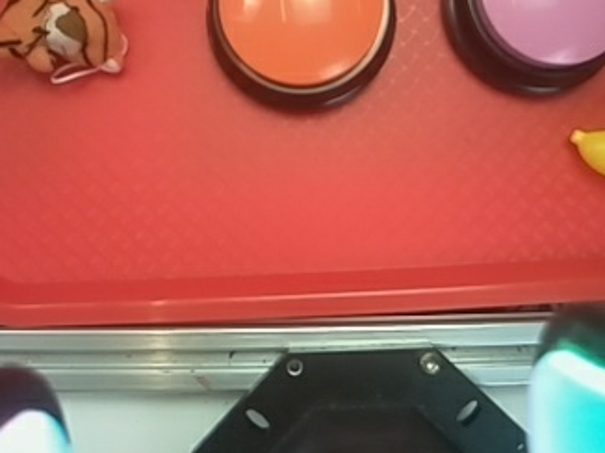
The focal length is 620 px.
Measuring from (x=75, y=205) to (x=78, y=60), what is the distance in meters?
0.068

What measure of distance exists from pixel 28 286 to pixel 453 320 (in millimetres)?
200

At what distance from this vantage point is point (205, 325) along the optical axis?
0.288 metres

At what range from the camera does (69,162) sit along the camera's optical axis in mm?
289

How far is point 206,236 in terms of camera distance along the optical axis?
28.9 cm

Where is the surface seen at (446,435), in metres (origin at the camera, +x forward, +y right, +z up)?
(0.260, 0.060, -0.088)

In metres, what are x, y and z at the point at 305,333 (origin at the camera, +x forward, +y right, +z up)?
(0.285, 0.001, -0.049)

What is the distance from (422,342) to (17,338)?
0.622ft

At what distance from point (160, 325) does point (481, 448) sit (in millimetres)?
154

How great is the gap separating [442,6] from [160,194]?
0.523 feet

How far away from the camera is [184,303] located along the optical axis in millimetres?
282

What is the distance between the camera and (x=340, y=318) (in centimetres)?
28.5

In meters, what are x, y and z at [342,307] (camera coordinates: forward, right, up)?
(0.280, 0.018, -0.037)

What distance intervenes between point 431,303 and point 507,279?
0.122 ft

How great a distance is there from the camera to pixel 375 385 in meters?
0.273

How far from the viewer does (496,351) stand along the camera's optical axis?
0.933ft

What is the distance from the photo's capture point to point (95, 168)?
0.948 feet

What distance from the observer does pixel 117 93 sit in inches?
11.33
